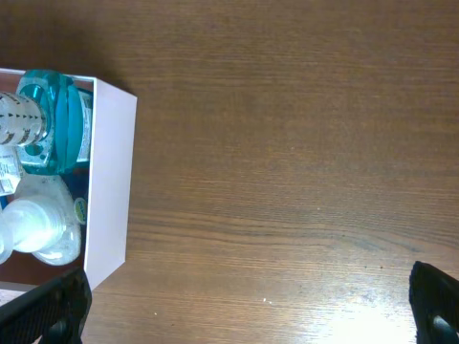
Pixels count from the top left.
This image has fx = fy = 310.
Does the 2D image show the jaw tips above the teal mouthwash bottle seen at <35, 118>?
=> No.
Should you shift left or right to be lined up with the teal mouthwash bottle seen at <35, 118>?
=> Left.
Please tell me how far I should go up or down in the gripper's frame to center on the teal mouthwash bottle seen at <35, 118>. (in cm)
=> 1.8 centimeters up.
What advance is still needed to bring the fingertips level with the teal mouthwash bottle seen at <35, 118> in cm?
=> About 12.8 centimeters.
